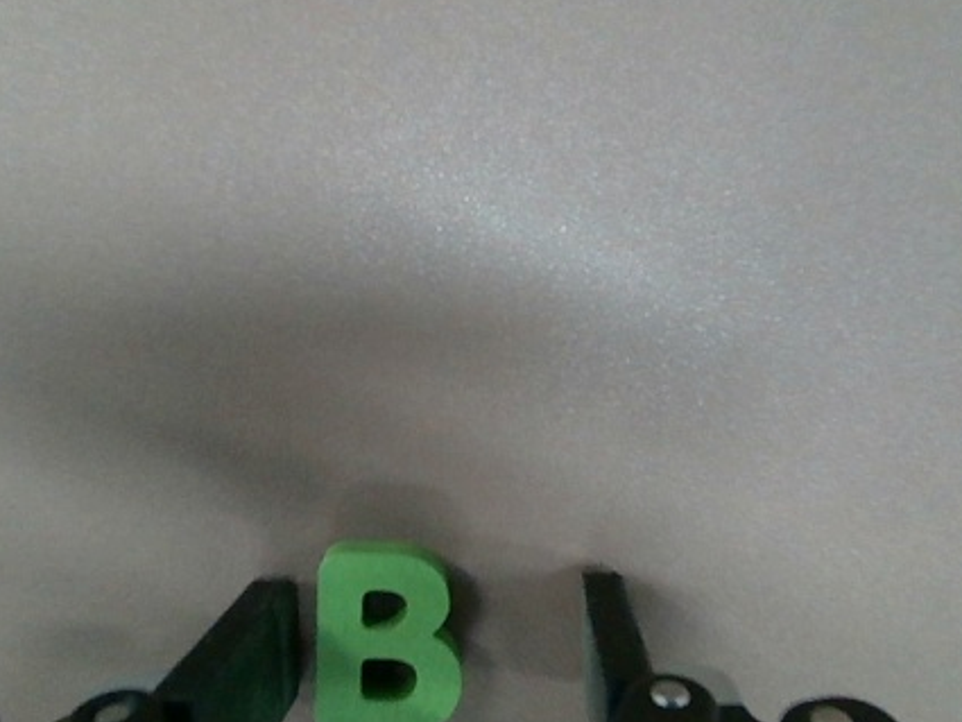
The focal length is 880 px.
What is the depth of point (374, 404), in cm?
15.1
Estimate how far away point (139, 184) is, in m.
0.149
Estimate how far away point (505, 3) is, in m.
0.152
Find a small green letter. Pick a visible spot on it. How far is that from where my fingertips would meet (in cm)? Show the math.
Where the fingertips would meet: pixel (435, 616), depth ≈ 16.4 cm
Small green letter: pixel (390, 680), depth ≈ 14.8 cm
Ahead = object depth − fingertip depth = 14.8 − 16.4 = -1.6 cm
Right of the fingertips ≈ -0.7 cm
Down from the fingertips ≈ 0.5 cm
Distance = √(ahead² + right² + down²) = √((-1.6)² + (-0.7)² + 0.5²) = 1.8 cm
